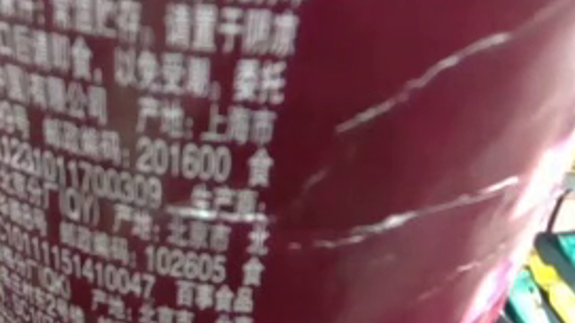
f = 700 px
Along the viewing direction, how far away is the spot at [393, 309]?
Approx. 0.058 meters
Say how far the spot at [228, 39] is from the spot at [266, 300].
Approx. 0.022 meters
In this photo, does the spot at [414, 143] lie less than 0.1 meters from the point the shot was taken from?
Yes
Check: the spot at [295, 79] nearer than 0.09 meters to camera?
Yes
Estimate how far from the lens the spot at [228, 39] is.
Approx. 0.043 meters
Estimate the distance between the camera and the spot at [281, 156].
Approx. 0.048 meters
